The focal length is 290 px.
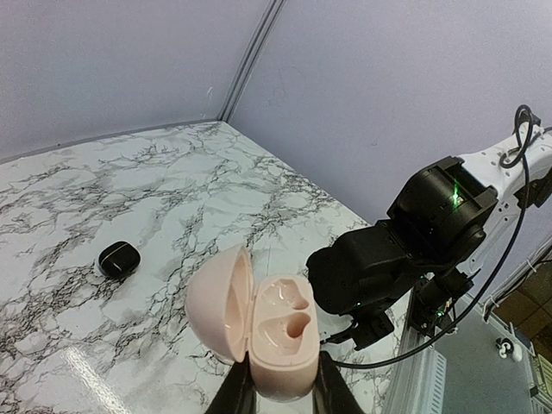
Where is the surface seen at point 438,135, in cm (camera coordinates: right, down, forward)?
(39.9, -19.5, 64.8)

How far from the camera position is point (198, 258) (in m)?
0.415

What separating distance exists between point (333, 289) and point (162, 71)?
0.619 metres

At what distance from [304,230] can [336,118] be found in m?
0.354

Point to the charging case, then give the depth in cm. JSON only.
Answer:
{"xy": [280, 331], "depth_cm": 8.3}

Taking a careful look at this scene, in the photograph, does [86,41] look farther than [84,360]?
Yes

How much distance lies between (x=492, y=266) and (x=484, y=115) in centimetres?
41.6

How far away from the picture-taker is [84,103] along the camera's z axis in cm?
46.3

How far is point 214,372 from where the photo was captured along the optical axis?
292mm

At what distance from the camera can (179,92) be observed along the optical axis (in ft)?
2.235

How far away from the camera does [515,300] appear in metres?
2.012

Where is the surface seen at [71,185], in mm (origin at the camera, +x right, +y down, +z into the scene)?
(-346, -44, 393)

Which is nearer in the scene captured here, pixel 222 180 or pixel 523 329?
pixel 222 180

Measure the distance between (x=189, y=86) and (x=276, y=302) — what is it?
29.21 inches

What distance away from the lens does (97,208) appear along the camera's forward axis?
1.283 feet

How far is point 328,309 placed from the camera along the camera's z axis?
0.233 metres

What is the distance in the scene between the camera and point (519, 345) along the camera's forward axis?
0.621m

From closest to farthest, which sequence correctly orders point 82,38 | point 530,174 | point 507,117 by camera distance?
point 530,174
point 82,38
point 507,117
